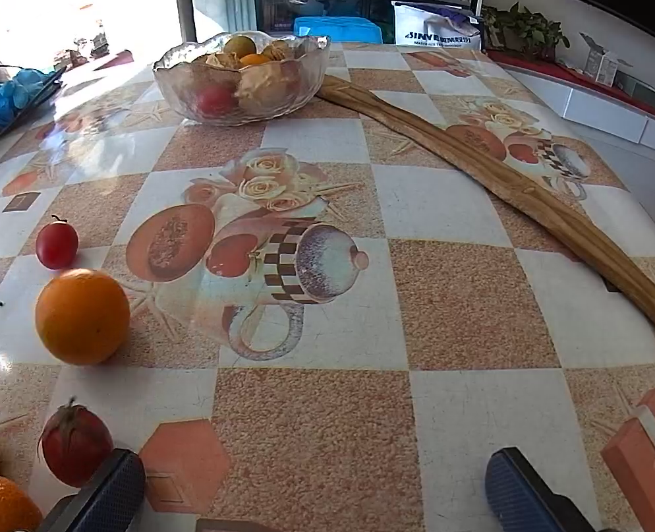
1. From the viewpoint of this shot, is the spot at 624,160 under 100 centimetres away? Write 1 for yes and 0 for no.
0
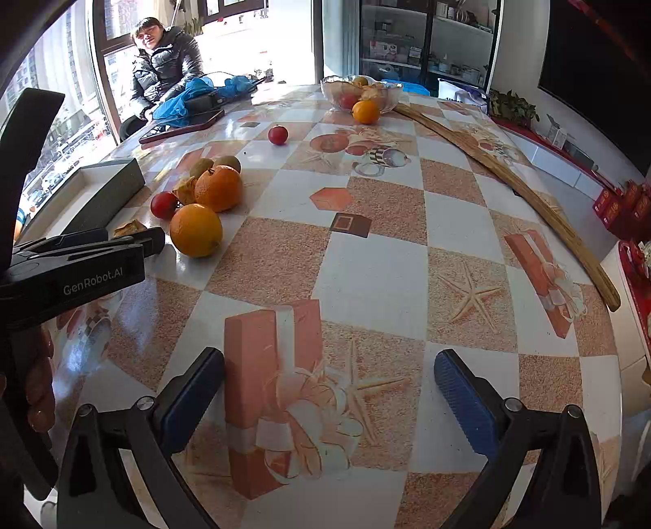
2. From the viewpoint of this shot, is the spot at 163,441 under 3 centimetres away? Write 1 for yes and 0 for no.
0
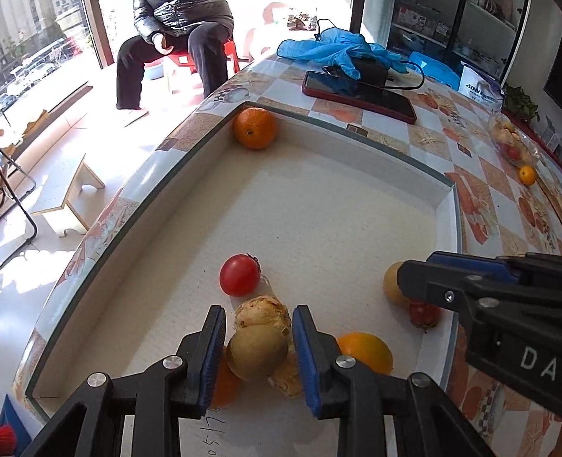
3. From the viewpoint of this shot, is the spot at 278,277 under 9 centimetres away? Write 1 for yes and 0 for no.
0
